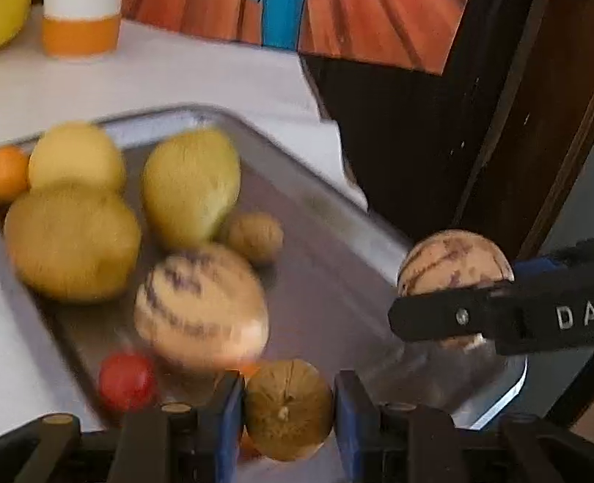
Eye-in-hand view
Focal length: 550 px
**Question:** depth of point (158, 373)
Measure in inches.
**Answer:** 8.5 in

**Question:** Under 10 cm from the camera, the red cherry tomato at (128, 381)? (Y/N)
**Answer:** N

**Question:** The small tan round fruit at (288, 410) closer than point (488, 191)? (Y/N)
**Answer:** Y

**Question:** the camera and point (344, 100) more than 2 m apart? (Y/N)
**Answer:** N

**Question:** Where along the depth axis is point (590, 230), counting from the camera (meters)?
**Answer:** 0.737 m

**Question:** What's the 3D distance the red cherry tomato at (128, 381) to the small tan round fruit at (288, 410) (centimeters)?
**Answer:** 8.8 cm

